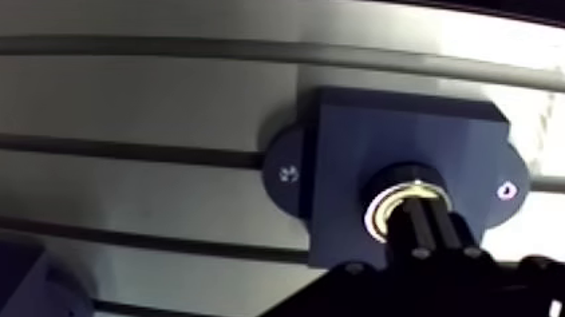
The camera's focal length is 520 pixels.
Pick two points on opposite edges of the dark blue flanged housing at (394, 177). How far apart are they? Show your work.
True size ≈ 11.8 cm
Edges: (263, 177), (529, 177)
Size in the image = 529 − 263 = 266 px
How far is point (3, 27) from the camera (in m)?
0.20
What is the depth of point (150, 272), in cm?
25.5
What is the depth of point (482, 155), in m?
0.20
